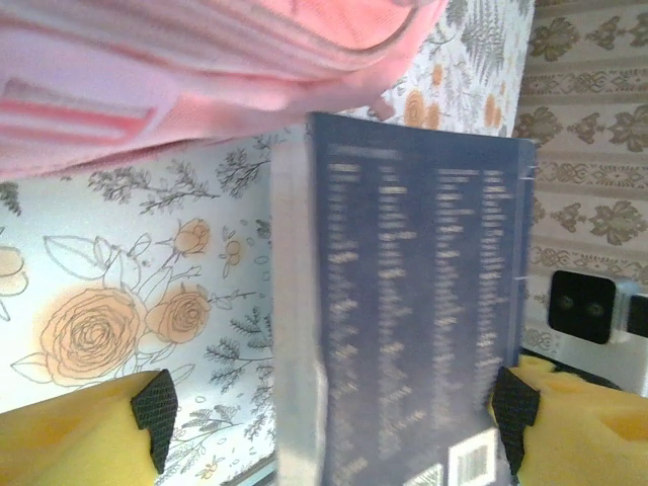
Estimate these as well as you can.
Please report the distance between the lens and the point at x=196, y=398. Use cm. Round it. Spell it out. Twenty-one centimetres
From this vantage point, how far off is the point at x=419, y=224 (cm)? Round it. Spell it out. Fifteen centimetres
Which has the lower depth value, the point at x=109, y=131 or the point at x=26, y=293? The point at x=109, y=131
Give me the depth of the point at x=99, y=215. Use cm. Round it. Spell it out. Fifteen centimetres
Distance of the point at x=554, y=314 from the lens (cm)? Round it. Spell it out. Twenty-six centimetres
dist the point at x=109, y=131 to the point at x=554, y=314 (cm)? Round it. Spell it out. Twenty-seven centimetres
how far away is the point at x=356, y=77 from the camera in this shot
Use cm. Round it. Spell it out. Fifteen centimetres
